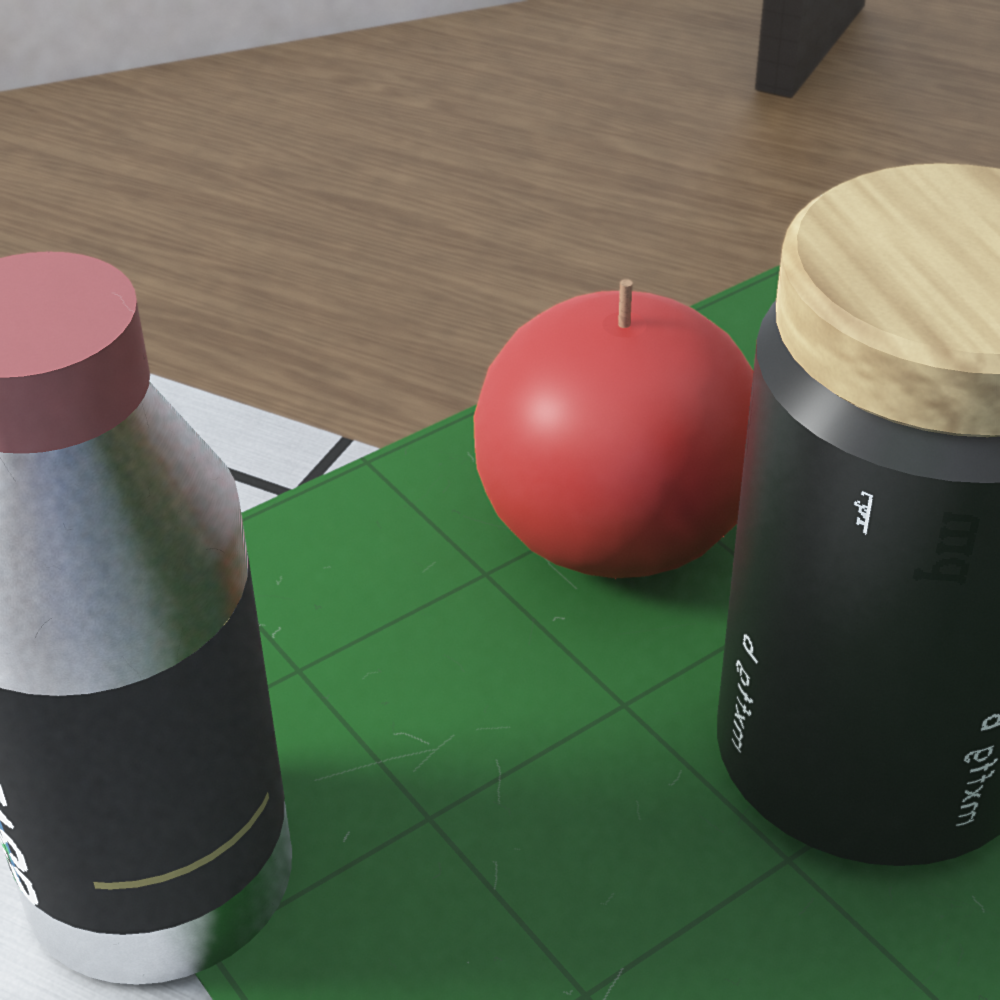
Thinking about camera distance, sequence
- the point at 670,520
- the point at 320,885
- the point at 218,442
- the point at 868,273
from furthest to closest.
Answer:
the point at 218,442 → the point at 670,520 → the point at 320,885 → the point at 868,273

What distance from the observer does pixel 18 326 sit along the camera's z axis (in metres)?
0.23

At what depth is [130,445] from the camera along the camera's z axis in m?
0.24

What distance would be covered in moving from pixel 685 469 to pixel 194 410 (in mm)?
141

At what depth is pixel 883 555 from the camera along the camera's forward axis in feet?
0.87

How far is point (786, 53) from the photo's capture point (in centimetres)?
244.2

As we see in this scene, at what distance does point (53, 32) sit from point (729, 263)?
3.507 feet

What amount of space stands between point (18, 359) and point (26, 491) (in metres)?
0.02

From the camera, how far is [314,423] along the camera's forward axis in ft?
6.36

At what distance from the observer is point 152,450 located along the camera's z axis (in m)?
0.25

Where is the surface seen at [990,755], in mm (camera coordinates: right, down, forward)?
(84, 44, 295)

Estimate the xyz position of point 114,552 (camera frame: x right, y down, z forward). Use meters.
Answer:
(-0.055, 0.007, 0.243)

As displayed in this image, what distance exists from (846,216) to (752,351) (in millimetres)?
171

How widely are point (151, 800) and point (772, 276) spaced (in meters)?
0.26

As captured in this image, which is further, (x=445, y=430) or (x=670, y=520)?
(x=445, y=430)

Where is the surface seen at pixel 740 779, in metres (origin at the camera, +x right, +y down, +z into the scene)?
(0.045, 0.052, 0.323)

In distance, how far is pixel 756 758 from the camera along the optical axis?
0.31 metres

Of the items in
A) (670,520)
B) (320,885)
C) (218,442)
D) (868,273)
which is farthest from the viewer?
(218,442)

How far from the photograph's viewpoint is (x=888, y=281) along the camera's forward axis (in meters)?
0.26

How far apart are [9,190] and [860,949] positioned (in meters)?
2.20

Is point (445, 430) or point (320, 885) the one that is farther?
point (445, 430)

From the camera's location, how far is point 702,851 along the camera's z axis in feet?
1.06

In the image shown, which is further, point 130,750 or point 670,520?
point 670,520
